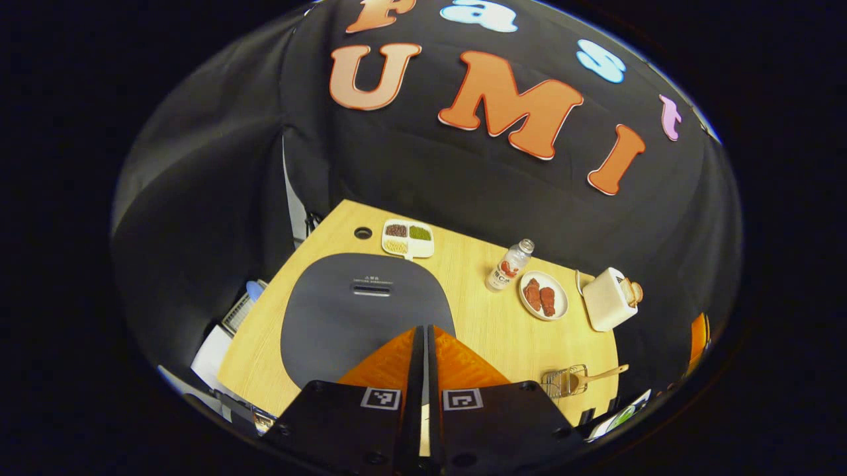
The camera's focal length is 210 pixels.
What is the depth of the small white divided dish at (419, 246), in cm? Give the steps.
Real size ≈ 16.5 cm
Edges: (382, 236), (433, 243)
Size in the image = √((433 - 382)² + (243 - 236)²) = 51 px
Depth = focal length · real size / size in the image = 210 · 16.5 / 51 = 67.9 cm
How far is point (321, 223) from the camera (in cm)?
64.8
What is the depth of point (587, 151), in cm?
43.1
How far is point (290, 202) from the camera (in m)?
0.969
